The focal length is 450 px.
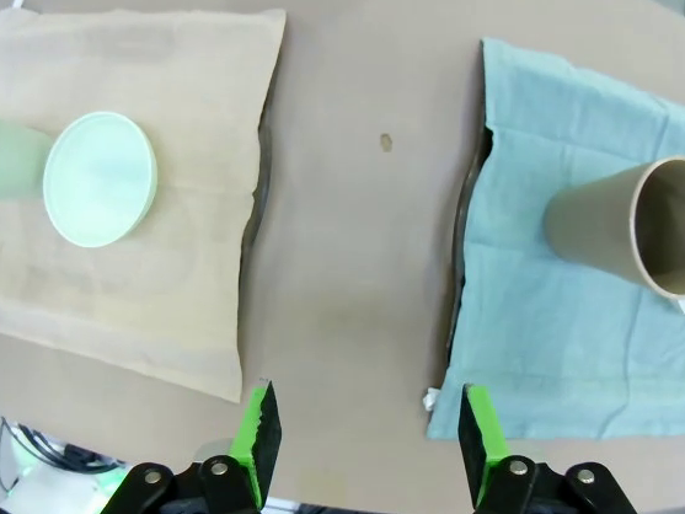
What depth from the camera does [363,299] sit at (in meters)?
0.39

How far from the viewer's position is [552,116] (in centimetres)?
35.4

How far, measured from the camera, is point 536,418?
38.4cm

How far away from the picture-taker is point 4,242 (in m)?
0.39

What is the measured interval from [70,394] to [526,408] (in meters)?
0.47

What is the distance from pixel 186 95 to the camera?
37.0 centimetres

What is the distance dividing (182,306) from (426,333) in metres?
0.22

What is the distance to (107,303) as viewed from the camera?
1.243ft

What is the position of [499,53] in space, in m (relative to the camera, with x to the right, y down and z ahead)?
(0.137, -0.182, 0.351)

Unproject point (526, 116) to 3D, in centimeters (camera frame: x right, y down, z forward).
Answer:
(15.9, -12.5, 35.6)

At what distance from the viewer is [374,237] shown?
384mm

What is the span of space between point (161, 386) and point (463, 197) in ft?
1.09

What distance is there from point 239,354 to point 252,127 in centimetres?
19.9

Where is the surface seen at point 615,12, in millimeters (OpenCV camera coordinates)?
(280, -260, 355)

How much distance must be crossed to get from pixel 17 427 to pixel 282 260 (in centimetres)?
56.9

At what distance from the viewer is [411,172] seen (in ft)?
1.24

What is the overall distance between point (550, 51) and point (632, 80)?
0.10 m

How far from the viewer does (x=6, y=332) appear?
40.6cm
